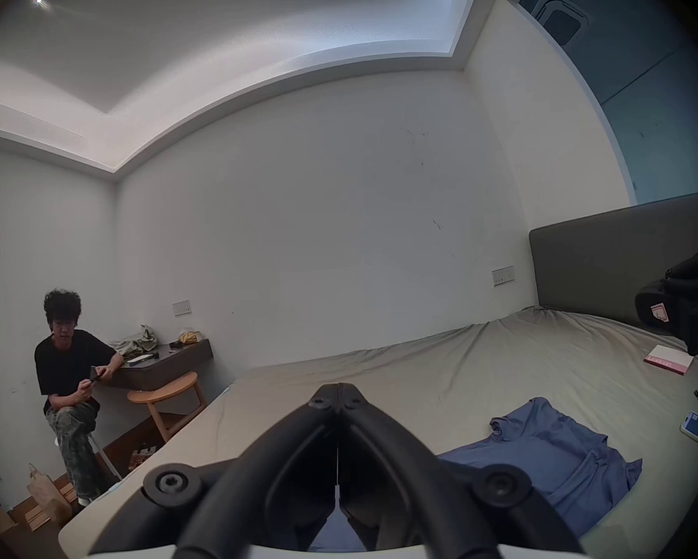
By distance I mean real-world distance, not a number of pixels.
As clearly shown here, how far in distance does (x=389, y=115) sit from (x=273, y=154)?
2.647 feet

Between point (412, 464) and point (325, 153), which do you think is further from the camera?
point (325, 153)

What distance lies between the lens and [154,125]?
128.3cm

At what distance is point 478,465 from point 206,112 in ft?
7.480

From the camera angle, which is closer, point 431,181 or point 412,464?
point 412,464

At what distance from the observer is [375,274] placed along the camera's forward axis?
4.461 feet

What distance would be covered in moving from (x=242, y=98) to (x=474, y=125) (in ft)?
5.390

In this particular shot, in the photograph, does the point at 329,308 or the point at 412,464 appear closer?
the point at 412,464

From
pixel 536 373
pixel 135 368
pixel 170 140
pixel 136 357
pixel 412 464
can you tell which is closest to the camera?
pixel 412 464

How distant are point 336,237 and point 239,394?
1.012m

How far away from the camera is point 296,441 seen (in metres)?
0.065

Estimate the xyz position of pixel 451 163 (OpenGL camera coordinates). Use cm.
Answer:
(66.0, 73.8, -131.3)

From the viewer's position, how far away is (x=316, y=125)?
134.4cm

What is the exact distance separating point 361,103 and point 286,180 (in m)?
0.750

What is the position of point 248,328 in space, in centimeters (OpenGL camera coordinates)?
(-64.4, -31.7, -141.2)

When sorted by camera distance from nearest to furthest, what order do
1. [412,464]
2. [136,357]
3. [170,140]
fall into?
[412,464] < [136,357] < [170,140]

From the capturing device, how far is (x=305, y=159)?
4.447 ft

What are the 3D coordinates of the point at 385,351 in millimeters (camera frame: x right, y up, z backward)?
(206, -404, -1281)

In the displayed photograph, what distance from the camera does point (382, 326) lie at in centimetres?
136.8

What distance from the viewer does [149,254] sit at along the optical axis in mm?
1437

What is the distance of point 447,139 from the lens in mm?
1307

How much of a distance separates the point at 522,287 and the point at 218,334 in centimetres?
207.3

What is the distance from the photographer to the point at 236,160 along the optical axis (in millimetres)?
1378
